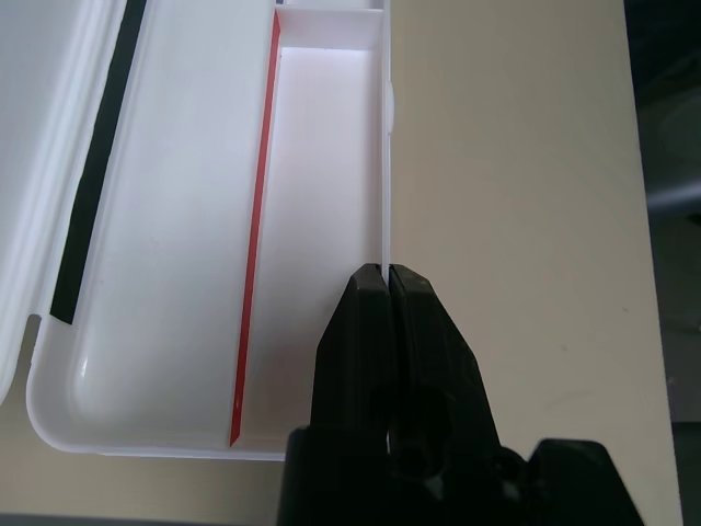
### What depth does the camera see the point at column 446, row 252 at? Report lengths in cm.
14.0 centimetres

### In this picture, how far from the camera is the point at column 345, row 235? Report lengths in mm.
135 millimetres

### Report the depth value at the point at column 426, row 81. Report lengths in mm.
161 millimetres

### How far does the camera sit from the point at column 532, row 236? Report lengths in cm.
14.0 centimetres

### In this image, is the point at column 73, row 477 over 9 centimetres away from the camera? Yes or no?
yes

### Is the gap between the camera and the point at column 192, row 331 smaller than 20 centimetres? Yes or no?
yes

